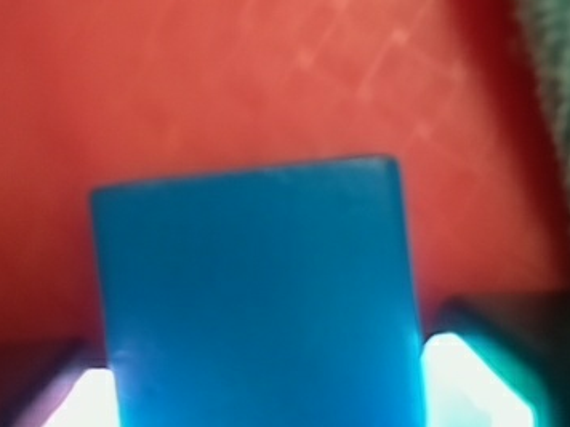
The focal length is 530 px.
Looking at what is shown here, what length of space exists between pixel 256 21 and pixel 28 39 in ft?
0.126

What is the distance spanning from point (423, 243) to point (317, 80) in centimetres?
3.3

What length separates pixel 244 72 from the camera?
0.286 ft

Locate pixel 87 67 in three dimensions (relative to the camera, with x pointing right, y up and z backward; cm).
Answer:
(-3.3, 2.4, -8.5)

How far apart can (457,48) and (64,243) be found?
7.5 centimetres

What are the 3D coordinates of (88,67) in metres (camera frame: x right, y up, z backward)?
(-0.033, 0.024, -0.085)

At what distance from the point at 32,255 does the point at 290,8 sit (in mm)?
60

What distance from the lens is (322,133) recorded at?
8.9cm

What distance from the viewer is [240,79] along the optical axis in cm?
8.7

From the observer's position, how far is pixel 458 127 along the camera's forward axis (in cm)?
9.0

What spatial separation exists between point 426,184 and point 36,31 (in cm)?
7.1

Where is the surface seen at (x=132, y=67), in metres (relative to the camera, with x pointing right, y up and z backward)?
(-0.026, 0.024, -0.086)

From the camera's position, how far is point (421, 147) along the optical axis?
9.0 cm

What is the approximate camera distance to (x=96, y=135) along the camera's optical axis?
0.283ft

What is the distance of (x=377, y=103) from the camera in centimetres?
8.9

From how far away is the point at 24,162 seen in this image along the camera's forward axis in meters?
0.086

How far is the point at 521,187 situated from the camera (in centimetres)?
9.2
